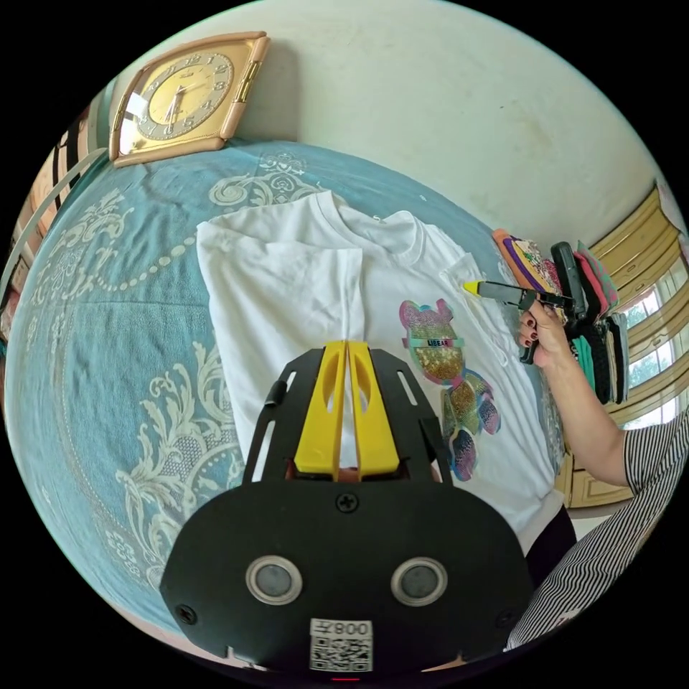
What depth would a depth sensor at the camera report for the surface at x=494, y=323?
about 47.0 centimeters
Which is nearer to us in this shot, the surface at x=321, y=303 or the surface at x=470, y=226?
the surface at x=321, y=303
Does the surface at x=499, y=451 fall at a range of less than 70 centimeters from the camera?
yep
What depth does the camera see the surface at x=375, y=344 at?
about 30.0 centimeters
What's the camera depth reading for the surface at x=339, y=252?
about 32.7 centimeters
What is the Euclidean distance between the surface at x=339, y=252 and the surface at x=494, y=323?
about 45.5 centimeters
